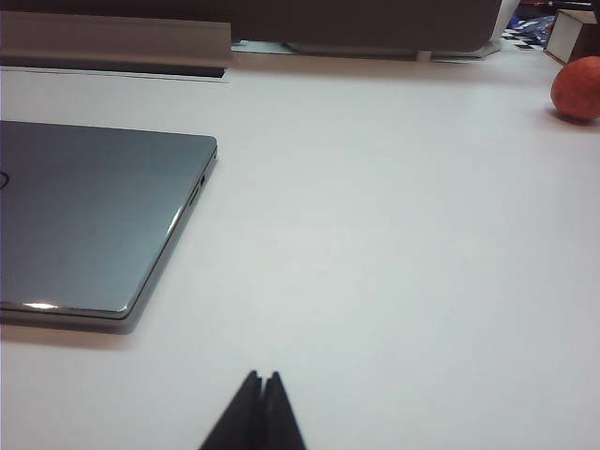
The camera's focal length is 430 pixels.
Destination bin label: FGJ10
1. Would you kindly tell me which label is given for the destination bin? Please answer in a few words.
Bin label FGJ10
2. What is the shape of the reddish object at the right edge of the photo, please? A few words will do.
Round, like a ball
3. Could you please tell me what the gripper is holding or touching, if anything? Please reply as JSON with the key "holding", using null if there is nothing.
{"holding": null}
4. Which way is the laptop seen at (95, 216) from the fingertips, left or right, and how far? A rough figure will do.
left: 15 centimeters
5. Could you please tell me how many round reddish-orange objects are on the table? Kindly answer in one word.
One
